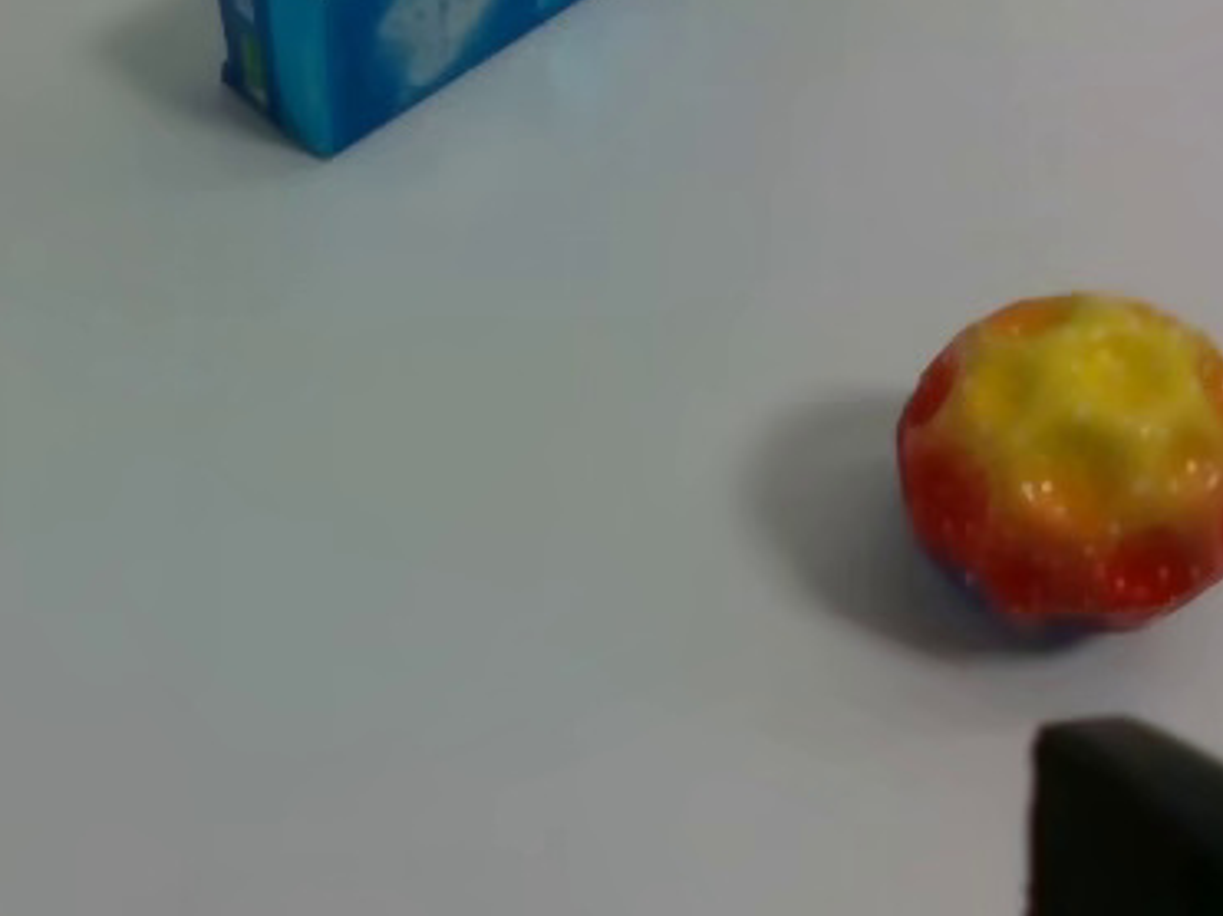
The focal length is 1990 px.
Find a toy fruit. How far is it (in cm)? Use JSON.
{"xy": [1086, 456], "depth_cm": 37.4}
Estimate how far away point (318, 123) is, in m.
0.50
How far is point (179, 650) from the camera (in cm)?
41.8
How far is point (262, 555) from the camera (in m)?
0.43
